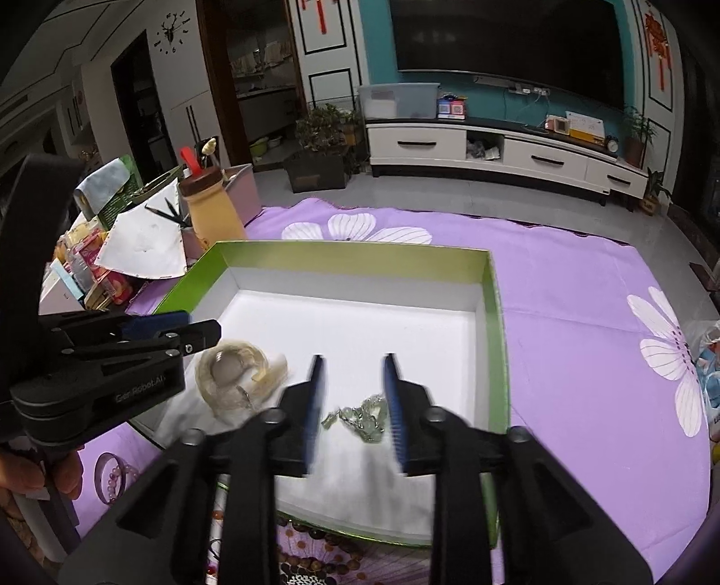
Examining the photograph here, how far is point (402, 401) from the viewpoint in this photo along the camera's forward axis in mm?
87

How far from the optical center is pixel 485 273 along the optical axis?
20.7cm

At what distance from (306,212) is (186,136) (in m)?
2.768

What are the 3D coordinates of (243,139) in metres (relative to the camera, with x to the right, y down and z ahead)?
(-1.123, -1.520, 2.295)

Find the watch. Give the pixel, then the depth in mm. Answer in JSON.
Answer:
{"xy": [229, 378], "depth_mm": 207}

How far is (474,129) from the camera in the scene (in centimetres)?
130.0

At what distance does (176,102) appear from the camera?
182.6cm

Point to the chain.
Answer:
[364, 416]

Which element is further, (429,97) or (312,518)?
(429,97)

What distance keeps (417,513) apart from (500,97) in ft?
6.811

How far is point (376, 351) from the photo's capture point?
235 millimetres

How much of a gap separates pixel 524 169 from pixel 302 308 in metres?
1.701

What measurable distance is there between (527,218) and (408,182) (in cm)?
75.8

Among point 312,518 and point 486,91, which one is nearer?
point 312,518

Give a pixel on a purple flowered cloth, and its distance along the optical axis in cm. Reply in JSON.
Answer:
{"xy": [585, 338], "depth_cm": 20.4}

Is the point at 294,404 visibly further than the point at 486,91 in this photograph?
No

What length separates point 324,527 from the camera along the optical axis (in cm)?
8.5

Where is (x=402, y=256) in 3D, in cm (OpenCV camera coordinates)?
(3.9, -3.0, 22.9)

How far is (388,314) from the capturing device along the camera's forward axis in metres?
0.263

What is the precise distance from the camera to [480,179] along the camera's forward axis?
151.7cm
